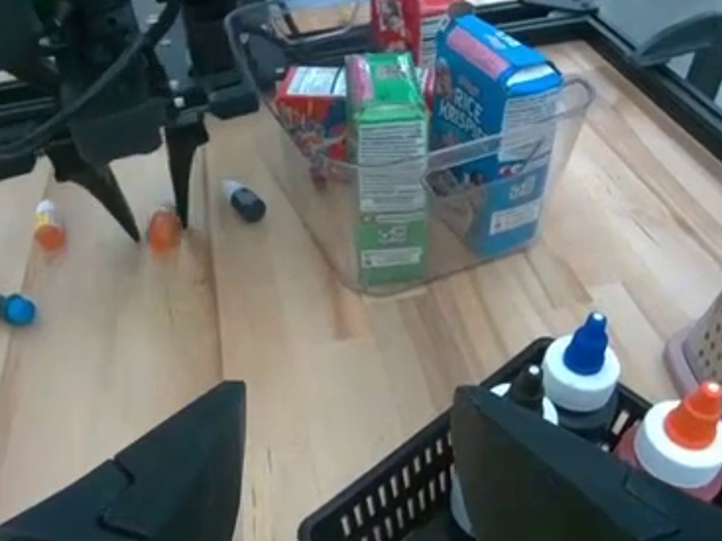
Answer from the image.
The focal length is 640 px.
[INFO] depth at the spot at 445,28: 40.3 cm
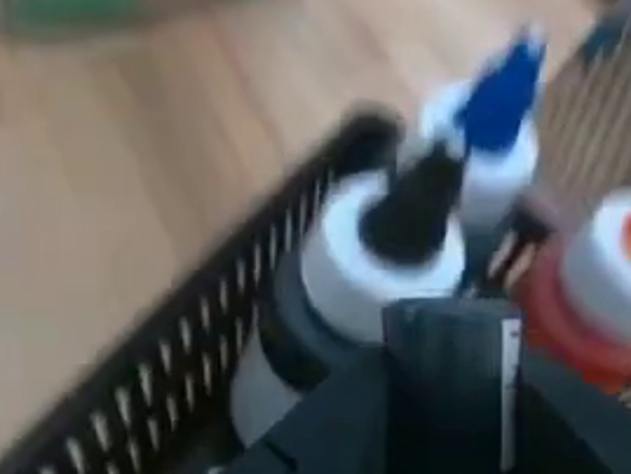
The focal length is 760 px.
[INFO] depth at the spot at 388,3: 34.0 cm
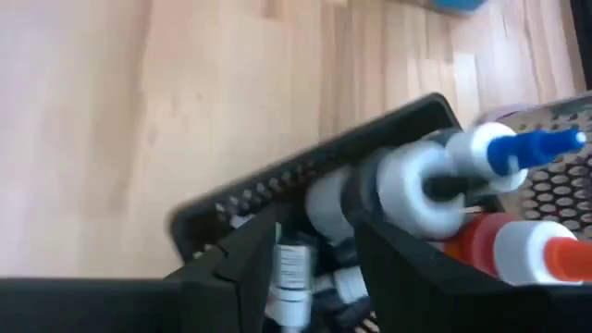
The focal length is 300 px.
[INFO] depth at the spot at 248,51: 19.9 cm
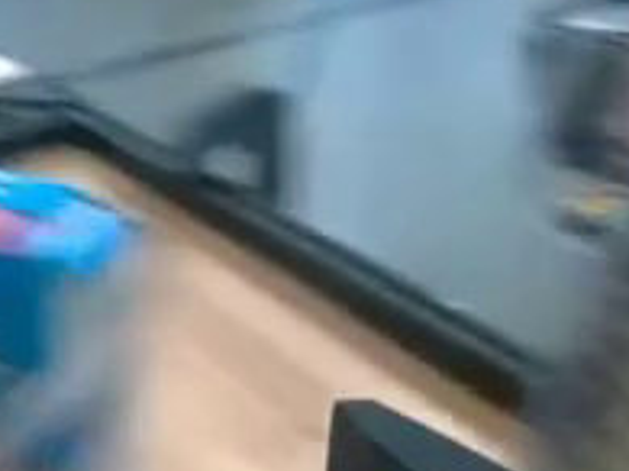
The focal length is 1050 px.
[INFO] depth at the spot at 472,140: 275.7 cm
